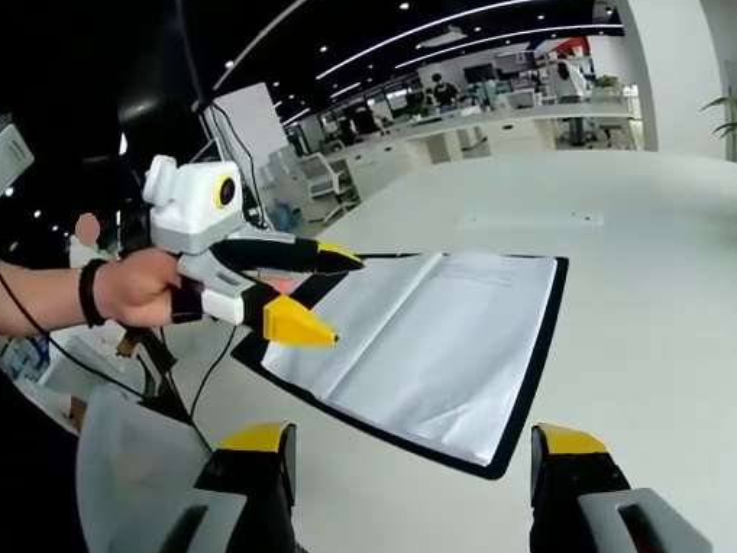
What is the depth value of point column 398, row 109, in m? 5.07 metres.
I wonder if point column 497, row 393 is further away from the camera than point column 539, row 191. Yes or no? No.
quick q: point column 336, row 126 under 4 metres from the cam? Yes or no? No.
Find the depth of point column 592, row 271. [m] 0.32 metres.
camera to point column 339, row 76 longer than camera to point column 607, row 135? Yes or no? Yes.
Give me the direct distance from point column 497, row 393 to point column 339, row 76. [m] 6.23 metres.
